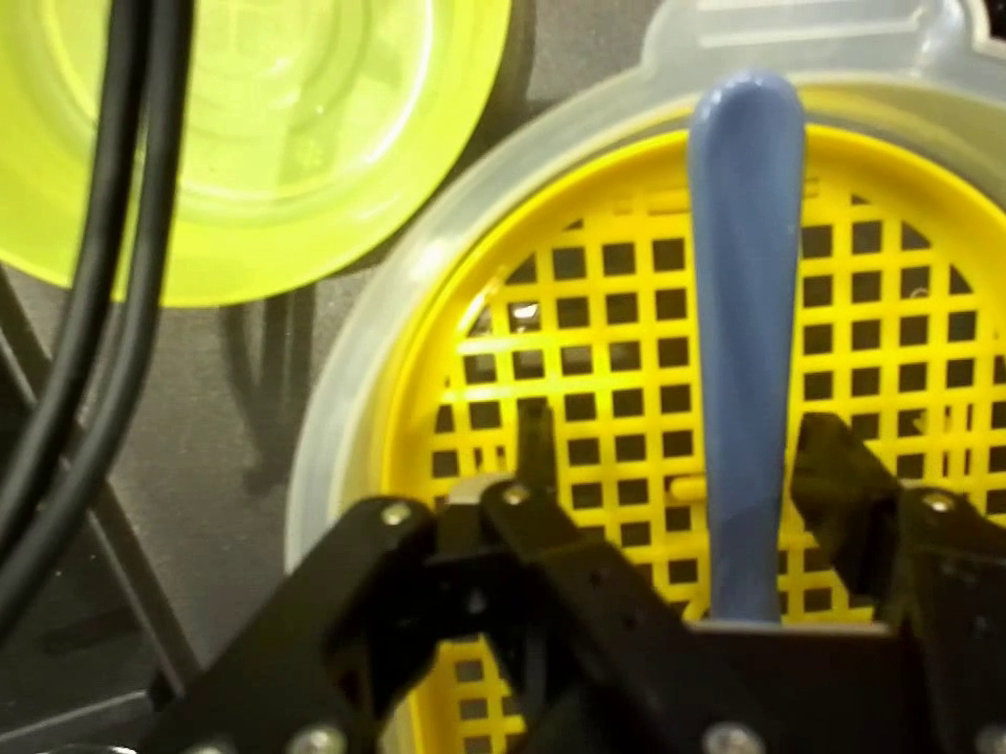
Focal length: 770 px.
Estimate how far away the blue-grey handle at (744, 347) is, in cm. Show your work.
True span ~ 1.6 cm
Endpoints: (699, 346), (791, 349)
Span in pixels = sqrt((791 - 699)**2 + (349 - 346)**2) = 92 px
Distance = focal length * true span / span in pixels = 770 * 1.6 / 92 = 13.4 cm
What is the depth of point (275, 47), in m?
0.17
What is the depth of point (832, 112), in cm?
13.3
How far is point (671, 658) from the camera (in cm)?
7.9
